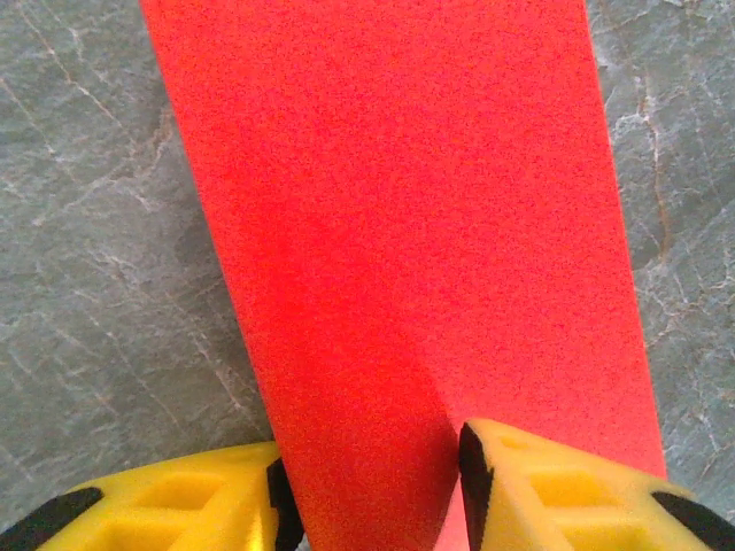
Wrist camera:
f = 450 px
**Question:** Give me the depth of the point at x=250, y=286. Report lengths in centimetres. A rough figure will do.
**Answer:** 8 centimetres

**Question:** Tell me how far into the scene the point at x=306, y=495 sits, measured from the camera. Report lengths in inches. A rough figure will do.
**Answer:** 3 inches

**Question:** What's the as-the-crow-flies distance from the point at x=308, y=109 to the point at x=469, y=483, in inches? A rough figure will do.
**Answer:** 3 inches

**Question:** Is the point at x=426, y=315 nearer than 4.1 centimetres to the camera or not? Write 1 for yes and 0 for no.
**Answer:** 0

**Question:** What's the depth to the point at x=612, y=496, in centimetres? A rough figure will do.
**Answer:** 6 centimetres

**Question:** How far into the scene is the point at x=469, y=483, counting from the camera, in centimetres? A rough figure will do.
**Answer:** 8 centimetres

